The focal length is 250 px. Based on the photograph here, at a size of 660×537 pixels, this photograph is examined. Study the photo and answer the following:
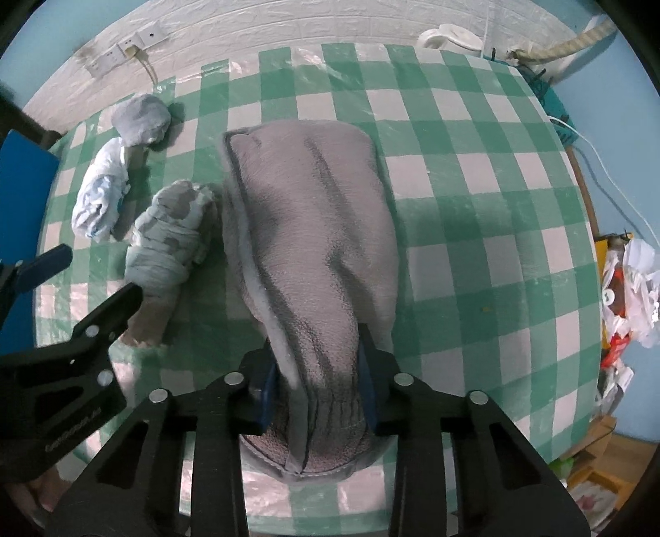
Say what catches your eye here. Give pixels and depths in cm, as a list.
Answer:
- counter (474, 186): 16.1 cm
- grey ball (140, 120): 15.0 cm
- towel (309, 215): 12.0 cm

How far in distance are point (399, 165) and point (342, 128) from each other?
0.169ft

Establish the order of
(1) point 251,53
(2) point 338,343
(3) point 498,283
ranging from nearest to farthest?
(2) point 338,343 < (3) point 498,283 < (1) point 251,53

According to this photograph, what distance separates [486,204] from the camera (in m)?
0.16

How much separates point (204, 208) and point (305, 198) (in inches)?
2.81

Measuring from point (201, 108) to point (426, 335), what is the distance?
26.1 cm

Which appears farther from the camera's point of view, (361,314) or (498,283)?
(498,283)

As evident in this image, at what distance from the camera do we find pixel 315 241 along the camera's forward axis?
0.380ft

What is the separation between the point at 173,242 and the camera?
5.42 inches

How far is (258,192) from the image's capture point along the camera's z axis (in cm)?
12.5

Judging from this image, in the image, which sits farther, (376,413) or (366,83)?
(366,83)

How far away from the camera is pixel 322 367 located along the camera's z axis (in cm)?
9.8

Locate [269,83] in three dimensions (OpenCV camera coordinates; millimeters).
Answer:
(-44, -163, 180)

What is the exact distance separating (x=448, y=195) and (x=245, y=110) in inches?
6.99

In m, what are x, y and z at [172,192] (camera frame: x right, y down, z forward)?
(-0.092, -0.047, 0.136)

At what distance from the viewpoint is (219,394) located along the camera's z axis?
0.220 ft

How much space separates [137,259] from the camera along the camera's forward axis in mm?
126

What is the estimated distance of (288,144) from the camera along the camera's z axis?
13.3 cm
